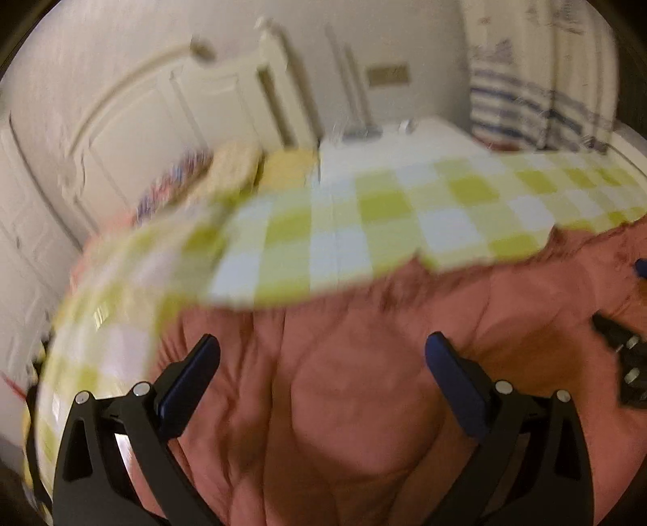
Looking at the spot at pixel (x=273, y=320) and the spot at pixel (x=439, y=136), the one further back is the spot at pixel (x=439, y=136).
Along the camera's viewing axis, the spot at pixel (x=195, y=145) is 88.4 centimetres out.
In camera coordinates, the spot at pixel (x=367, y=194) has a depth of 28.8 centimetres.
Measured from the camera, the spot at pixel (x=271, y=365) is 15.0 centimetres away.
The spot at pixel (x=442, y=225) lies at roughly 22.4 centimetres from the camera.
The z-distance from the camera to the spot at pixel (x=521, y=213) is 20.2 centimetres.
